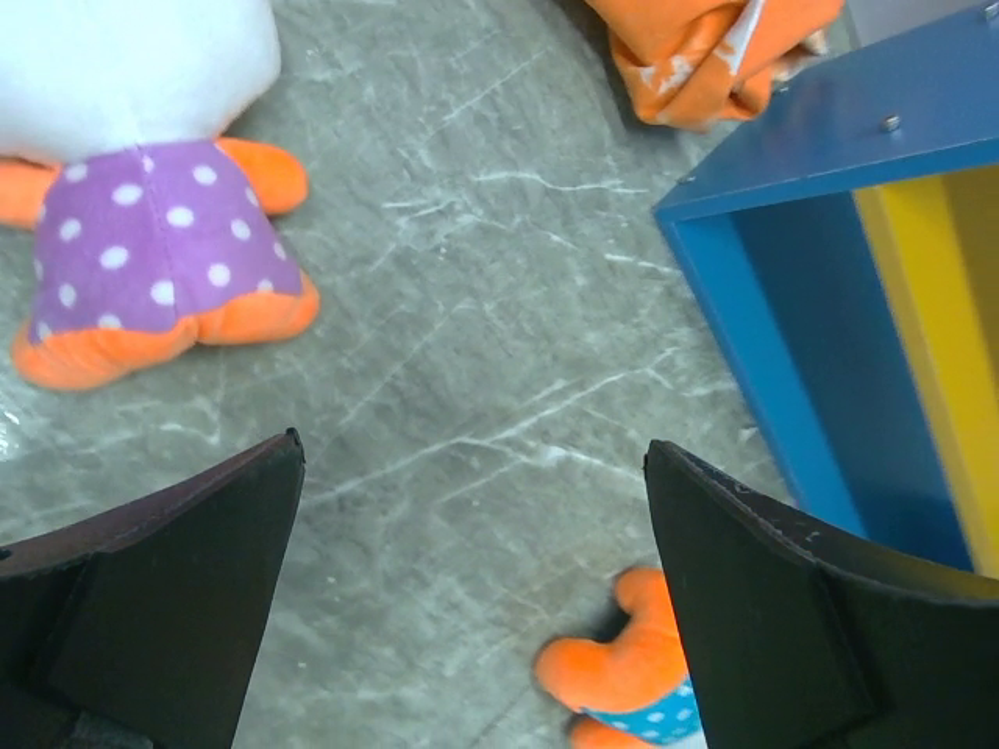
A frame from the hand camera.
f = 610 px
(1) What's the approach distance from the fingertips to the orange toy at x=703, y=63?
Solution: 10.3 inches from the fingertips.
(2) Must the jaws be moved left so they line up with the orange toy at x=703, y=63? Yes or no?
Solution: No.
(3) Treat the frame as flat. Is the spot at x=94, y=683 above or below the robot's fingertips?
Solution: The spot at x=94, y=683 appears below the robot's fingertips in the frame.
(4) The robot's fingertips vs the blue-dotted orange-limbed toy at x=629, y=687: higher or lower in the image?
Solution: In the image, the robot's fingertips appear higher than the blue-dotted orange-limbed toy at x=629, y=687.
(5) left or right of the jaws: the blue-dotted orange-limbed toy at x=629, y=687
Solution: Hmm, right.
